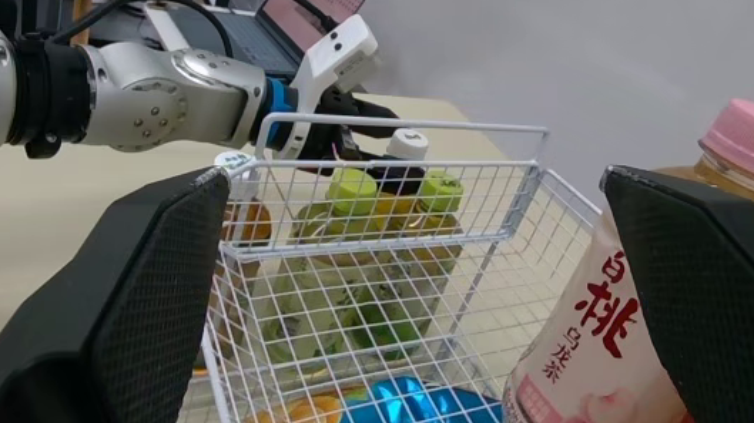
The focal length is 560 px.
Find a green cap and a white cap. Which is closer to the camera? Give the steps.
Green cap: at (354, 190), depth ≈ 34.0 cm
White cap: at (408, 144), depth ≈ 40.5 cm
Depths: 34.0 < 40.5
Closer to the camera: green cap
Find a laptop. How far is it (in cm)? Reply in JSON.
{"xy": [271, 40], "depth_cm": 120.2}
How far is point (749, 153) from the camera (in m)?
0.15
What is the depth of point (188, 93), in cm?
33.9
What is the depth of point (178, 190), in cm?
7.9
